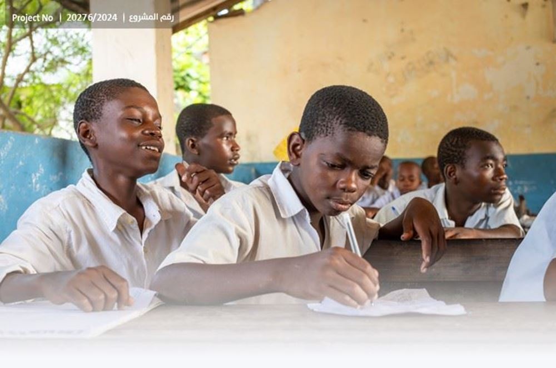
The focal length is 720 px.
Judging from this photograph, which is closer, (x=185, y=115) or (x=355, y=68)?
(x=185, y=115)

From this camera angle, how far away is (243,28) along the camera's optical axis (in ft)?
24.8

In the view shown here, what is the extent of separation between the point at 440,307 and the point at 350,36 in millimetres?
6563

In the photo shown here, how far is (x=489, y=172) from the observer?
2877 mm

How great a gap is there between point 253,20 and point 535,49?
9.31ft

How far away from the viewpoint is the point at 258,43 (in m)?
7.50

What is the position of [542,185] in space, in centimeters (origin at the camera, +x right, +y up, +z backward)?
(247, -2, -669)

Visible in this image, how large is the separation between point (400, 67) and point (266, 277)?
6.32m

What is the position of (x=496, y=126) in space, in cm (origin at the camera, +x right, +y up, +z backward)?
(213, 56, -698)

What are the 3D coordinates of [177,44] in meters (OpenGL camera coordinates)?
(-1.44, 2.00, -10.22)

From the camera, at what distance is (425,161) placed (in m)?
6.57

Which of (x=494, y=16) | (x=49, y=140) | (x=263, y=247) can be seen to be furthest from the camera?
(x=494, y=16)

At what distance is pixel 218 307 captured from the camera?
3.62ft

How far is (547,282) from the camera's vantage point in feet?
4.05

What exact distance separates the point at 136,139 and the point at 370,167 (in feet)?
2.47

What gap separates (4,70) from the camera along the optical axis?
3.27 m

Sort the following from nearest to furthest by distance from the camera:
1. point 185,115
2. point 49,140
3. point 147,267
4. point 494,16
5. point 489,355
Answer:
point 489,355 → point 147,267 → point 49,140 → point 185,115 → point 494,16

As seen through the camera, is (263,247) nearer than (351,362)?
No

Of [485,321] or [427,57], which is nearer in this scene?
[485,321]

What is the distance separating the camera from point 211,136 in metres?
3.43

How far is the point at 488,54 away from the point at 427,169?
4.68ft

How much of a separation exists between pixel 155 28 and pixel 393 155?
3.88 m

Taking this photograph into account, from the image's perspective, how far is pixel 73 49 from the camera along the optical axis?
380 centimetres
